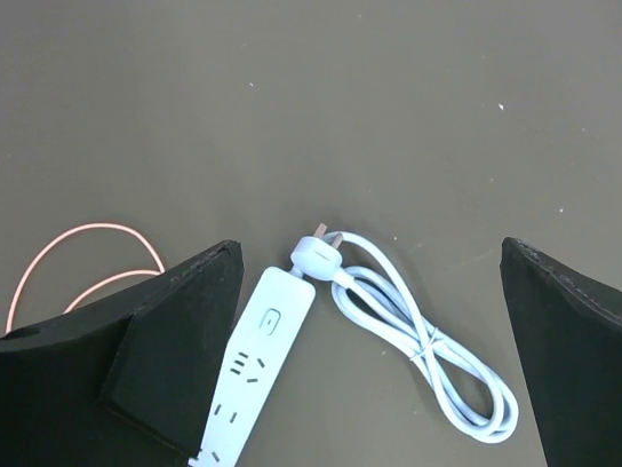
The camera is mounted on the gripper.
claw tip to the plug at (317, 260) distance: 18.8 cm.
